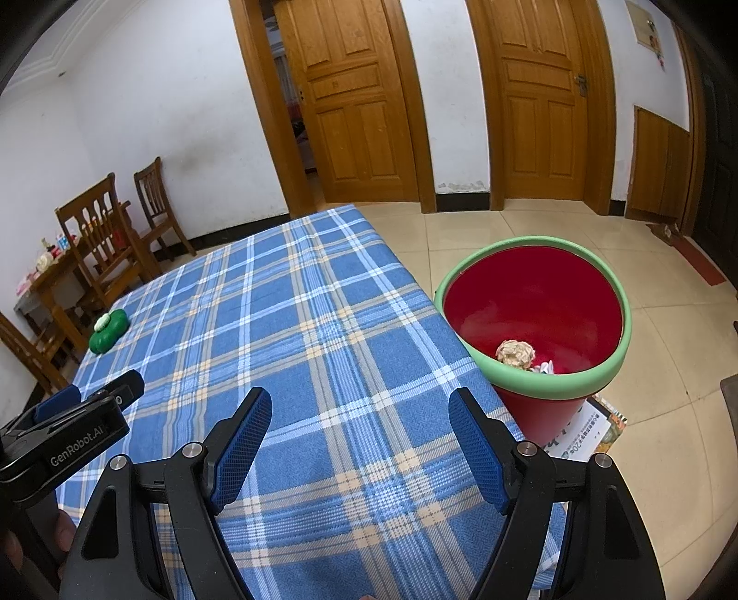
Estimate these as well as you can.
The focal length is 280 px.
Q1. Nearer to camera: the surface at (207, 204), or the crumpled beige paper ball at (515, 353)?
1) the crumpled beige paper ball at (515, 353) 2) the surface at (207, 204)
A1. 1) the crumpled beige paper ball at (515, 353)

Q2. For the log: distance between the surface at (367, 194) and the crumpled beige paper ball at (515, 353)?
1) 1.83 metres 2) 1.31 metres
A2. 1) 1.83 metres

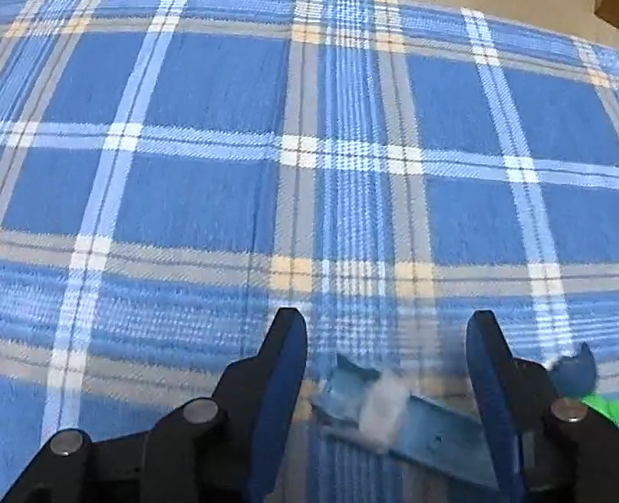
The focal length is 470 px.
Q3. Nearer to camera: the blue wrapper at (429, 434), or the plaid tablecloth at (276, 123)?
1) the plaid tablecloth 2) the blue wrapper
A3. 2) the blue wrapper

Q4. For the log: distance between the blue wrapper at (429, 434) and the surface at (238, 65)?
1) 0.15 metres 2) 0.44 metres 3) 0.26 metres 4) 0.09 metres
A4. 1) 0.15 metres

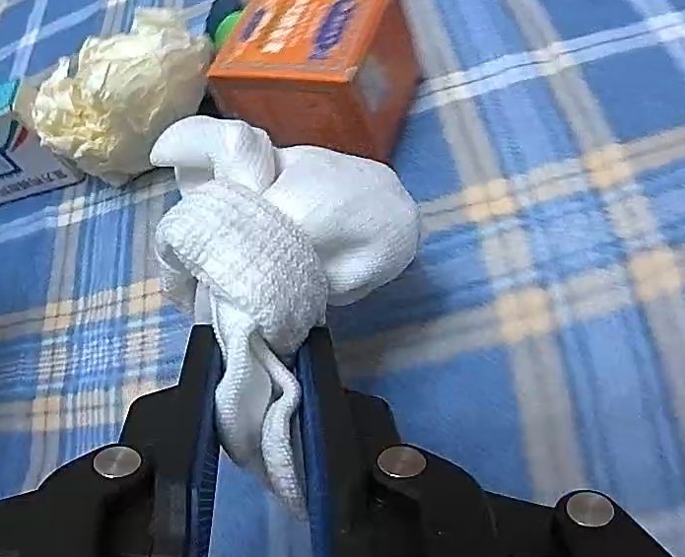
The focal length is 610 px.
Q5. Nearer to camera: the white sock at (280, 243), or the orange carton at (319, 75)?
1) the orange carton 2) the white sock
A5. 2) the white sock

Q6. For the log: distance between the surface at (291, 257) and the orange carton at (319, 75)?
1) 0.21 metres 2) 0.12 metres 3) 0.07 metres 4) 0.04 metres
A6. 3) 0.07 metres

